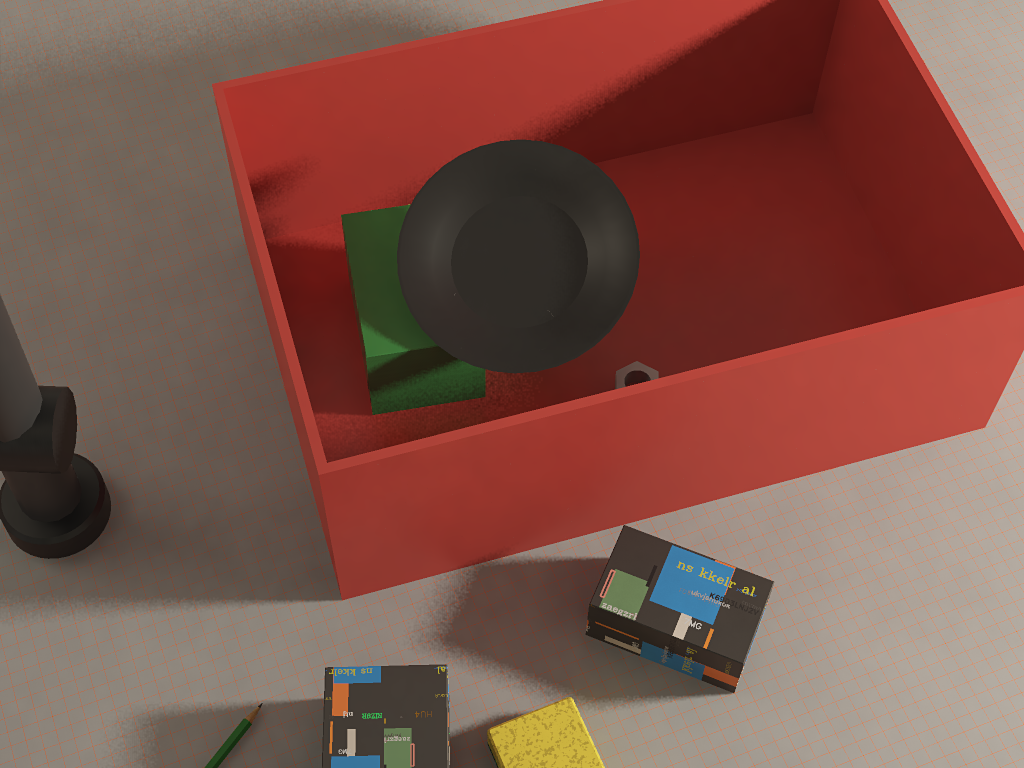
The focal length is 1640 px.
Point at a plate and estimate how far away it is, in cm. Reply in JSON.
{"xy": [518, 256], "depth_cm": 143.4}
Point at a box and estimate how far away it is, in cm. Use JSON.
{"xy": [678, 608], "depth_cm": 132.5}
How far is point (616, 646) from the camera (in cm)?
137.2
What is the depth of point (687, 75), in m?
1.576
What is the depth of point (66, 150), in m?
1.653
